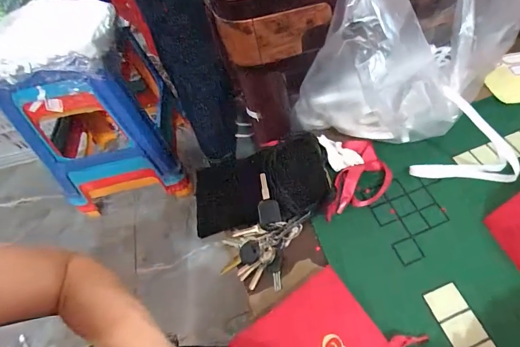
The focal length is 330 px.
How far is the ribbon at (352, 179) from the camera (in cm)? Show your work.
Endpoints: (350, 140), (330, 221)
Physical size ≈ 12.1 cm
Apparent size = √((350 - 330)² + (221 - 140)²) = 83 px
Depth = focal length × physical size / apparent size = 330 × 12.1 / 83 = 48.1 cm
